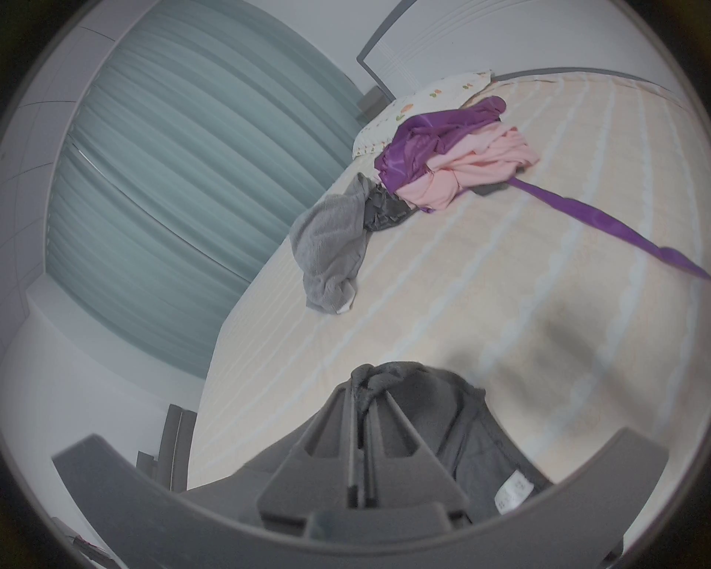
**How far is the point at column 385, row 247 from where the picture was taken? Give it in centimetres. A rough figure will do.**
Around 33cm.

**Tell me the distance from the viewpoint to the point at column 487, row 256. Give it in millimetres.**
Estimated at 186mm.

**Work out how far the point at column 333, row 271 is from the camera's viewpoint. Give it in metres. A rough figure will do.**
Close to 0.32m.

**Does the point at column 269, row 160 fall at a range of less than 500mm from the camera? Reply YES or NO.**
NO

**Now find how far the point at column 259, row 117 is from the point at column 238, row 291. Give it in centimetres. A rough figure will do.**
Straight line: 136cm.

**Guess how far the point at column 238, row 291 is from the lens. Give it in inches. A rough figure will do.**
Roughly 59in from the viewpoint.

